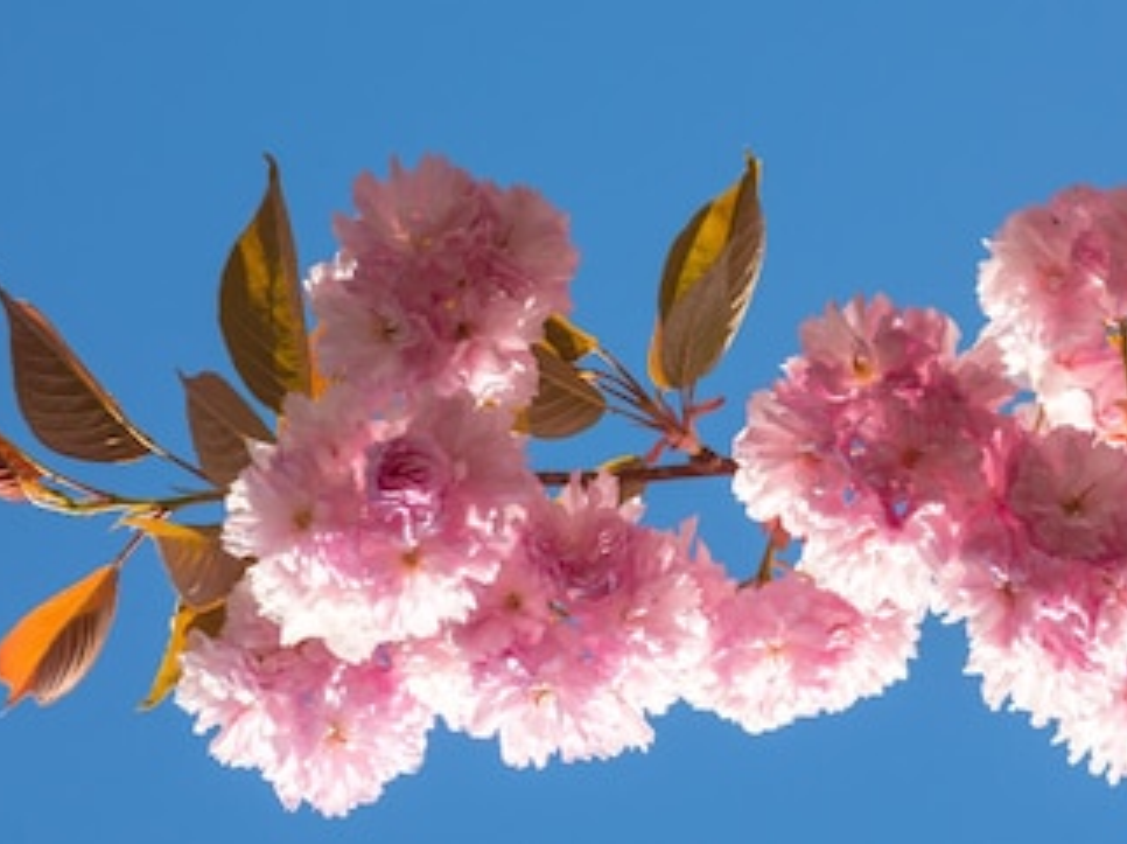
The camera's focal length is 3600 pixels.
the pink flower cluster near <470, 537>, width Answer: 10.2 centimetres
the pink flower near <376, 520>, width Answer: 5.1 centimetres
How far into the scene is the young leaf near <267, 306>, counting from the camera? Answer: 66.0 centimetres
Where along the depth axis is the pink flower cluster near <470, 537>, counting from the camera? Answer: 62.6 centimetres
